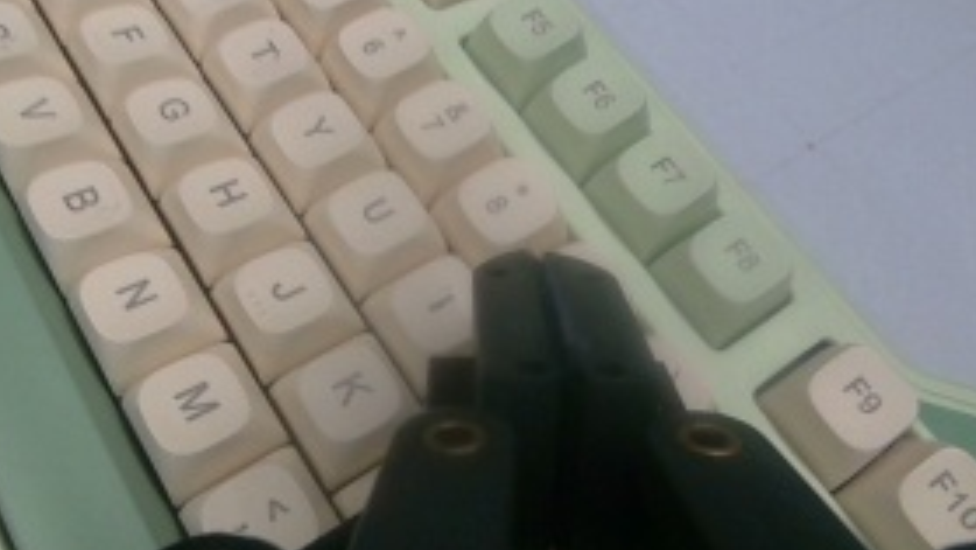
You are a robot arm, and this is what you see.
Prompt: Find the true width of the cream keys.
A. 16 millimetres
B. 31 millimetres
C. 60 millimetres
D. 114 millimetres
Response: A. 16 millimetres

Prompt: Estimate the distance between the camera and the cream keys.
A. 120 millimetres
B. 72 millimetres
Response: A. 120 millimetres

